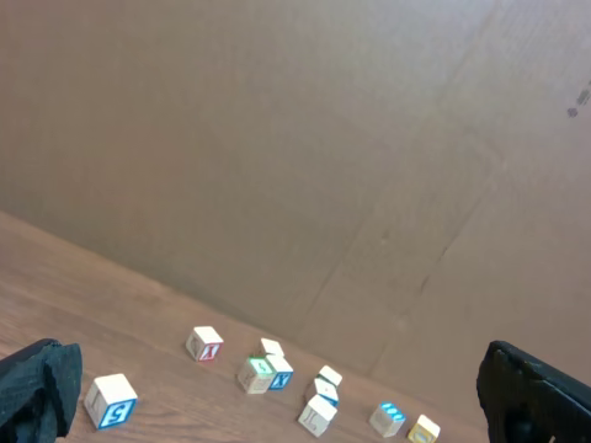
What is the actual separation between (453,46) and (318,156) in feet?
0.813

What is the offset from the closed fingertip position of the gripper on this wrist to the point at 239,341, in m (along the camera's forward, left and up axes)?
(0.492, 0.075, -0.144)

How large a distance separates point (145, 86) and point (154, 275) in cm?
29.6

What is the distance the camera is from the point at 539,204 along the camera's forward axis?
654 mm

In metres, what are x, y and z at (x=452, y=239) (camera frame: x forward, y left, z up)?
(0.656, -0.248, -0.028)

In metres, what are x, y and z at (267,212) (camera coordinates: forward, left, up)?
(0.627, 0.044, 0.015)

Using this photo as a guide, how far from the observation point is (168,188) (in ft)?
2.009

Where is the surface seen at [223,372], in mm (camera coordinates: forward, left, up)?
(497, 91, -190)

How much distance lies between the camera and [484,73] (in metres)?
0.601

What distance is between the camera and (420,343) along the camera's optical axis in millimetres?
695

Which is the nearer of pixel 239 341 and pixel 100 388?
pixel 100 388

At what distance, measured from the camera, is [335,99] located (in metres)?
0.595

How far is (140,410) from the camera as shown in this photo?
373 millimetres

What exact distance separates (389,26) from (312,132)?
183 millimetres

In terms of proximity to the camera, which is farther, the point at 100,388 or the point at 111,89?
the point at 111,89

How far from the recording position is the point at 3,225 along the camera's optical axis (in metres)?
0.548

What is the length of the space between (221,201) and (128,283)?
0.187 metres

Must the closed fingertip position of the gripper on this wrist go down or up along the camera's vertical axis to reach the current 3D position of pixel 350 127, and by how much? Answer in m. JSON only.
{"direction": "up", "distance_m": 0.175}

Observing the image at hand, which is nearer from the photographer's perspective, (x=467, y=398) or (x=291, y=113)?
(x=291, y=113)

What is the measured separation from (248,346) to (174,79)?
411 millimetres

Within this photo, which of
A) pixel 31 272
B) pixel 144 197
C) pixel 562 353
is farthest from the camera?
pixel 562 353

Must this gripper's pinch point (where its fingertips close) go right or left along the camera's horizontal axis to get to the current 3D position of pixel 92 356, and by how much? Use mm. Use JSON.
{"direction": "left", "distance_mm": 205}

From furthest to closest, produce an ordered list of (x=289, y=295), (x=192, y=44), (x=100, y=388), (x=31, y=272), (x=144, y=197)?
(x=289, y=295) → (x=144, y=197) → (x=192, y=44) → (x=31, y=272) → (x=100, y=388)

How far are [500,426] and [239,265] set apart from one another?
57.2 centimetres

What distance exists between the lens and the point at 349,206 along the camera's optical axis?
24.88 inches

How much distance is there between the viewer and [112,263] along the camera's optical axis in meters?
0.608

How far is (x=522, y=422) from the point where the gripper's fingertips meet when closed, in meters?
0.055
